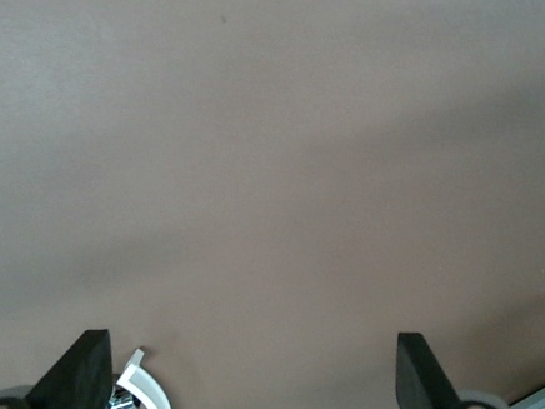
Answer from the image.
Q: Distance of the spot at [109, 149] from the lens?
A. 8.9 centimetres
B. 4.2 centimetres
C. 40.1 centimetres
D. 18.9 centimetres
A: C.
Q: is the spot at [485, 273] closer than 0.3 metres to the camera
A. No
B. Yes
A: A.
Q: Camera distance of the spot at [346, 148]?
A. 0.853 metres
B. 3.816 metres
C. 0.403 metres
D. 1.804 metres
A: C.
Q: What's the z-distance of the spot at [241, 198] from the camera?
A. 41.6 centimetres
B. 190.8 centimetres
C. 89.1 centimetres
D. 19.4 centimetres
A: A.
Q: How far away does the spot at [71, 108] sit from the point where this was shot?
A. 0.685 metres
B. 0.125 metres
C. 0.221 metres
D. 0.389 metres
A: D.
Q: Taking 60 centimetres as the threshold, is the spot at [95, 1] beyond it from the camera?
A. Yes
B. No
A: B.
